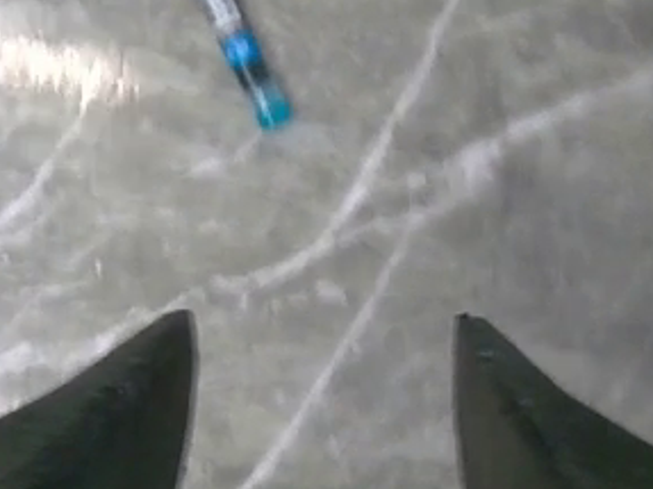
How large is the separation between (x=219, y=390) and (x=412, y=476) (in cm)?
6.3

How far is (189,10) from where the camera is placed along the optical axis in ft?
0.82

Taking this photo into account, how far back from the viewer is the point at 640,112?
10.28 inches

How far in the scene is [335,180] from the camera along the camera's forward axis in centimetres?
25.6

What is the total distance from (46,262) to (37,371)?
0.03 metres

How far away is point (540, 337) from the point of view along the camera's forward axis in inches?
10.46

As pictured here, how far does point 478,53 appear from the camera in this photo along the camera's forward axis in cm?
25.6

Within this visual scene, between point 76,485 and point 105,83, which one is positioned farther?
point 105,83

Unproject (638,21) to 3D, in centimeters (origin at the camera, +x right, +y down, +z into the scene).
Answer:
(9.2, -6.5, 25.8)

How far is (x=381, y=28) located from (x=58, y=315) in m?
0.12

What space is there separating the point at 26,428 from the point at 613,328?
0.21m

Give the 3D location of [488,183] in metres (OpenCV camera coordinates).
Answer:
(0.047, -0.018, 0.260)

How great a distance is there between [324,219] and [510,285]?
0.06 meters

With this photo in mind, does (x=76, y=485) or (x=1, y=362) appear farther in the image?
(x=1, y=362)

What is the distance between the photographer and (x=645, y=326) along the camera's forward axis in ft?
0.88

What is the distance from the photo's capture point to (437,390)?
10.43 inches

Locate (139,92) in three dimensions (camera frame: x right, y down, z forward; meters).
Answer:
(-0.052, -0.042, 0.250)

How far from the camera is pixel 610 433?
95 mm

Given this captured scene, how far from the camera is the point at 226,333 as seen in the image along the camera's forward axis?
258 mm

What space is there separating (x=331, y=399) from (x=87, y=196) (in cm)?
9.0

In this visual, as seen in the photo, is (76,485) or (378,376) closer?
(76,485)
